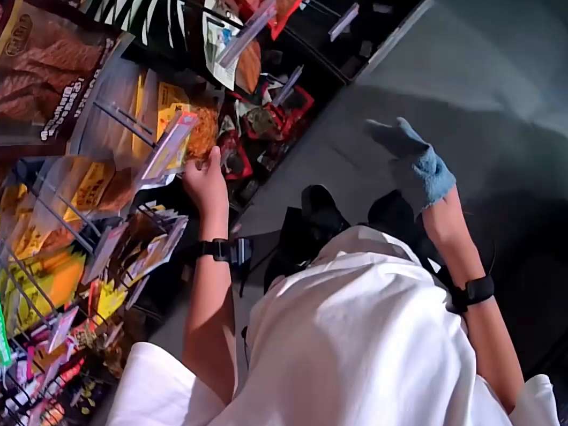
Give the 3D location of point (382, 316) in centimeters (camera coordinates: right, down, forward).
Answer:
(9.6, 9.4, 29.3)

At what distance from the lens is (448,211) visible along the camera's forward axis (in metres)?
0.370

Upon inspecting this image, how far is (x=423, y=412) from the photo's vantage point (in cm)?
20.6

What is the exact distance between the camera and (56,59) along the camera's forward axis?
205mm

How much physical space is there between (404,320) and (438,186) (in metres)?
0.174

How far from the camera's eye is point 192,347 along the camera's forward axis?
0.403 metres

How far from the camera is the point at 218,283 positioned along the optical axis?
1.529 ft

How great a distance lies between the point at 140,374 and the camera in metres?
0.263

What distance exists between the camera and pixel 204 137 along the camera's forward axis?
533 mm

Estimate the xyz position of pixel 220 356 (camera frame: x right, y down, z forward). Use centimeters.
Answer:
(-8.3, 19.3, 40.7)

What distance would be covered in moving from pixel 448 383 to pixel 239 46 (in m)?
0.399

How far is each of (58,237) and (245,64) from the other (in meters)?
0.513

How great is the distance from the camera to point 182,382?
0.291 metres

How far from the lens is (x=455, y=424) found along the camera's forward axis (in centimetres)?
18.9

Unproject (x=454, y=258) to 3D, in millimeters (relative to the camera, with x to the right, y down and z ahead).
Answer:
(216, 47, 374)

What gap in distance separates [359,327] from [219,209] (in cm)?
31.6
